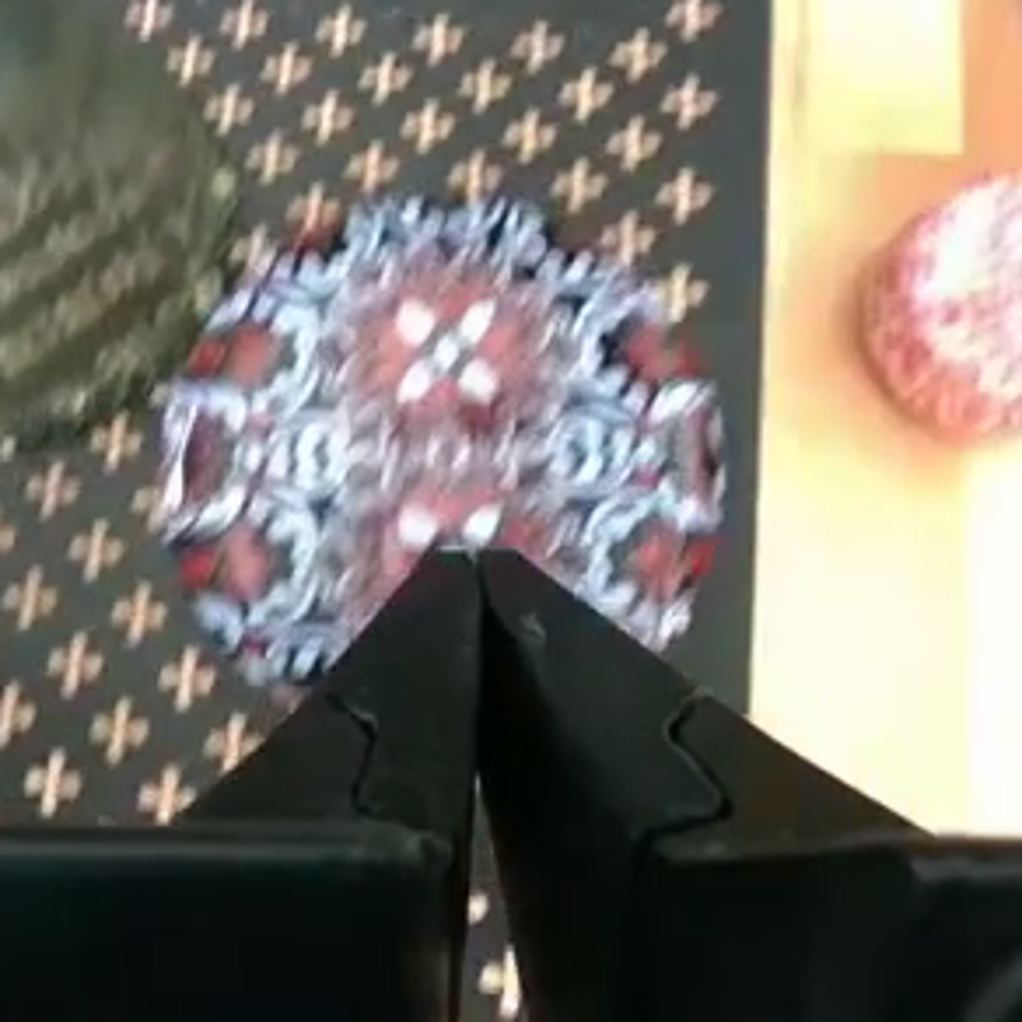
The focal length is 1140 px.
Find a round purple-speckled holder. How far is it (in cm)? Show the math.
Location: (449, 439)
Edges: (163, 462), (717, 404)
Apparent size = sqrt((717 - 163)^2 + (462 - 404)^2) = 557 px
Real size ≈ 6.2 cm
Depth = focal length * real size / apparent size = 1140 * 6.2 / 557 = 12.7 cm
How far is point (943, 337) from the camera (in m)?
0.27
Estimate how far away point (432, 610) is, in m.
0.09
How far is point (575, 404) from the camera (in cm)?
12.4
